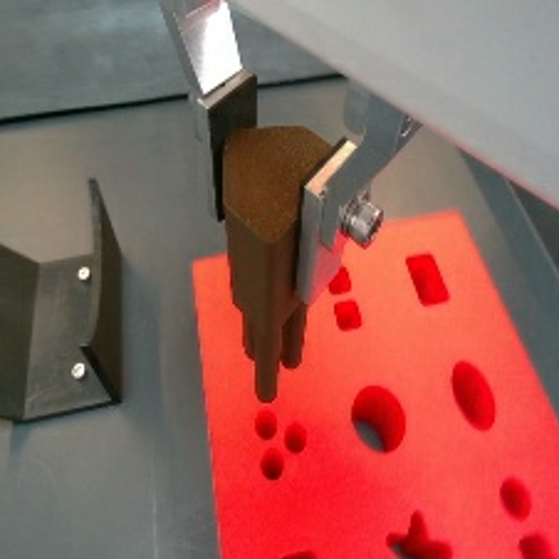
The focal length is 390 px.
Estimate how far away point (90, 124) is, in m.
0.452
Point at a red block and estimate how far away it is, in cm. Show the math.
Position in the image: (419, 424)
Opposite edges: (210, 450), (555, 417)
Span in pixels = √((555 - 210)² + (450 - 417)²) = 347 px
True span ≈ 22.9 cm
Distance from the camera = focal length · true span / span in pixels = 390 · 22.9 / 347 = 25.7 cm
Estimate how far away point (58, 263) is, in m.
0.362
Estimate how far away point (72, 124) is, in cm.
45.2
